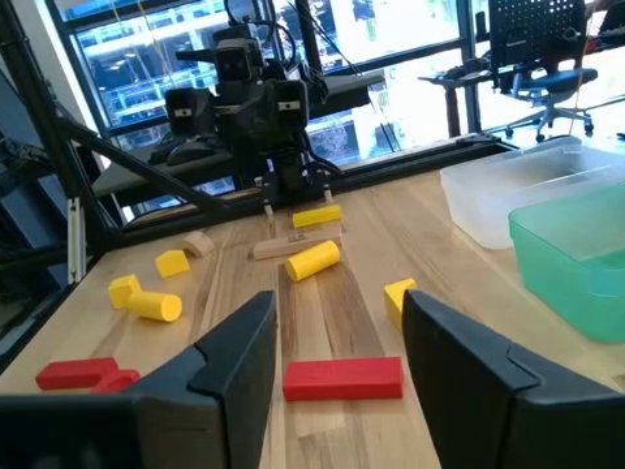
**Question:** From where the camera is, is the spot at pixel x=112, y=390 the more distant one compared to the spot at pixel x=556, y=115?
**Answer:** No.

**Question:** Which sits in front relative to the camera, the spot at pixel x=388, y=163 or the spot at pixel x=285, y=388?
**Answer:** The spot at pixel x=285, y=388.

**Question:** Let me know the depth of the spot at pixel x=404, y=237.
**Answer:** 540 mm.

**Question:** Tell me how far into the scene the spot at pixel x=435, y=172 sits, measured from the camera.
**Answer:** 748 mm.

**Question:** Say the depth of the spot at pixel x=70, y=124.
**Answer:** 674 mm.

